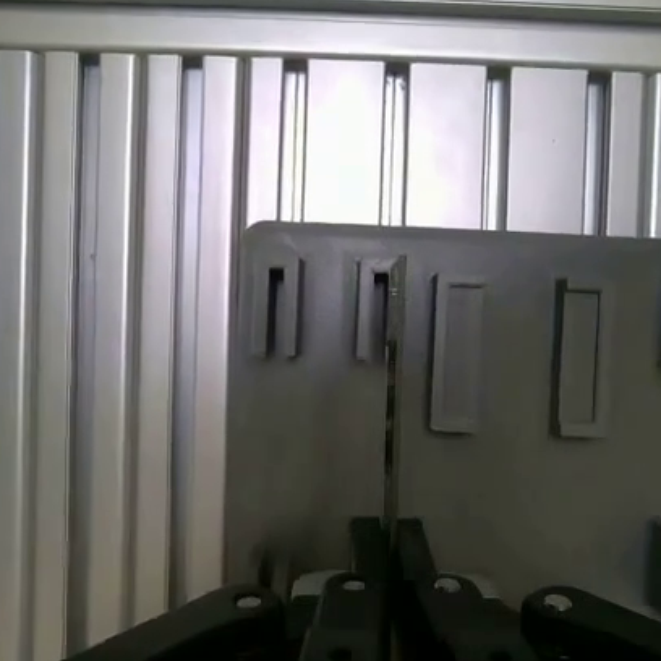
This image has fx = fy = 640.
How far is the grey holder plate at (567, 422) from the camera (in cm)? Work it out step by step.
Real span: about 13.9 cm
Edges: (518, 600), (537, 236)
Apparent span = sqrt((537 - 518)^2 + (600 - 236)^2) = 364 px
Depth = focal length * real span / apparent span = 640 * 13.9 / 364 = 24.4 cm
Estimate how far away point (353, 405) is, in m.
0.241
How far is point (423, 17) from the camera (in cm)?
24.8
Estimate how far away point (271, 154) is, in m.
0.247
